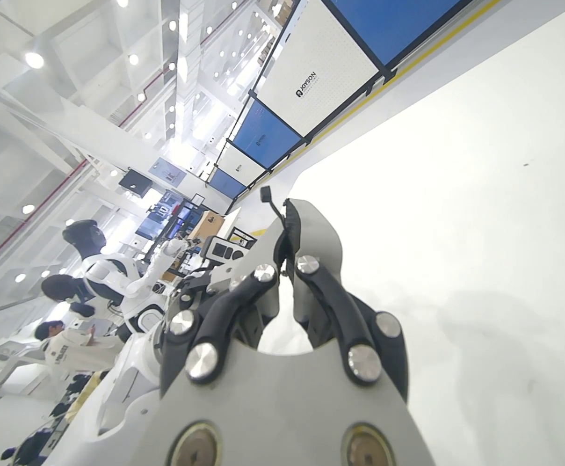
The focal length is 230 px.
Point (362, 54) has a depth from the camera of 1855 millimeters.
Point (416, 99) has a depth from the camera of 1399 millimeters.
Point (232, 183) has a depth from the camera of 4891 millimeters.
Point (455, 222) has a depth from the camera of 214 millimeters.
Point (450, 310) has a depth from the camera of 183 millimeters.
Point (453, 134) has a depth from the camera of 265 millimeters.
